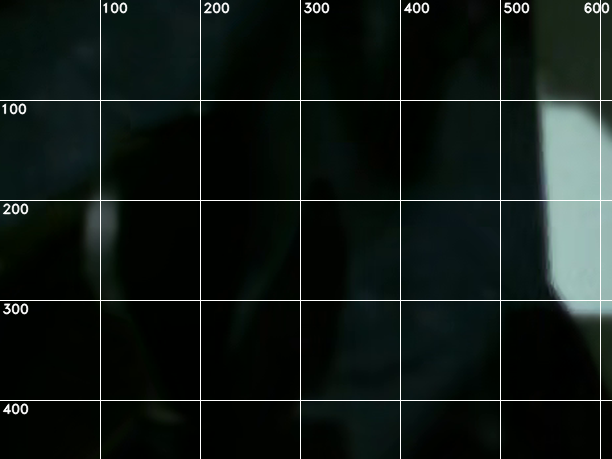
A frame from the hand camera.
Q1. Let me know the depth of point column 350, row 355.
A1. 7.7 in.

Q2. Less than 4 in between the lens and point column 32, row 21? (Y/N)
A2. N

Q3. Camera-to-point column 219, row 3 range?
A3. Its depth is about 7.4 in.

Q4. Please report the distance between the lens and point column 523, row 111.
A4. About 7.4 in from the camera.

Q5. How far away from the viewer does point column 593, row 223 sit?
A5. About 7.4 in.

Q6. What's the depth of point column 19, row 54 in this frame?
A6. 7.8 in from the camera.

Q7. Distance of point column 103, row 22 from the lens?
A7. It's roughly 7.7 in from the lens.

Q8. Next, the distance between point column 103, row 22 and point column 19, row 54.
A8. It comes to 0.8 in.

